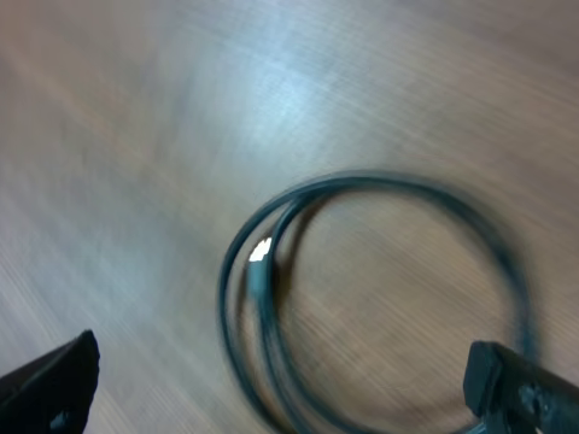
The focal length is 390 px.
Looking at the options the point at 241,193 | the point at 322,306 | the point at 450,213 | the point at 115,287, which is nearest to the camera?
the point at 450,213

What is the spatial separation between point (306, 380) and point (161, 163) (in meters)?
0.16

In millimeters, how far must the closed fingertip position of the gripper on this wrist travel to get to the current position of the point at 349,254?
107

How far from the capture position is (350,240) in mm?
197

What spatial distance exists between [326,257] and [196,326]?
9.1cm

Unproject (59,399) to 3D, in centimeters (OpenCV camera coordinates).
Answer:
(-4.7, 3.8, 7.9)

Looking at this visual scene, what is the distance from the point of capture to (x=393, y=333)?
0.18 metres

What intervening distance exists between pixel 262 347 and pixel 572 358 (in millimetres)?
141

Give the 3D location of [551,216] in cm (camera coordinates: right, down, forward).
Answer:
(11.0, 0.0, 16.3)

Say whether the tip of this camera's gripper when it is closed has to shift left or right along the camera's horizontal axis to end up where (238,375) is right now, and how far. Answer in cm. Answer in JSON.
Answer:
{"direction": "left", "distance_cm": 2.8}

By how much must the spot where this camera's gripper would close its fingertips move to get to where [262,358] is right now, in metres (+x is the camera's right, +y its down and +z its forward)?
(-0.014, 0.042, 0.117)

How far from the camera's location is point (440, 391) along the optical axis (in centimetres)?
17.4

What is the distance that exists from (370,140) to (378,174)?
18 mm

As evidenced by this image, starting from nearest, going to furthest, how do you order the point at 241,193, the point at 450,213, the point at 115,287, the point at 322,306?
the point at 450,213, the point at 322,306, the point at 241,193, the point at 115,287

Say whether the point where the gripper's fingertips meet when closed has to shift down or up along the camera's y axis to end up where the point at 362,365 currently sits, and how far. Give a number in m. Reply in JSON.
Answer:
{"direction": "down", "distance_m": 0.038}

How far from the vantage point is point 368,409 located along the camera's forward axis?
187 mm

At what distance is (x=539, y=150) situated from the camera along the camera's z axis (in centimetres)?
16.6

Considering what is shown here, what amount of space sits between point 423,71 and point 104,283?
23.7 centimetres

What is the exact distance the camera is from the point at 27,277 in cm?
30.0

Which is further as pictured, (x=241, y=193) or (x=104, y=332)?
(x=104, y=332)

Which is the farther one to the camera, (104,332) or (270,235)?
(104,332)

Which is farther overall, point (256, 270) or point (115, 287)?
point (115, 287)

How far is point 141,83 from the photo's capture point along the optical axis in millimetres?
266

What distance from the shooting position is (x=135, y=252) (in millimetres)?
255

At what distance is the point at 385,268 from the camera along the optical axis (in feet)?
0.62

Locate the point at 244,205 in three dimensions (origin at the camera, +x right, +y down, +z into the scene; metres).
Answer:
(-0.026, -0.007, 0.224)

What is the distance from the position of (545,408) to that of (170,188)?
0.22 meters
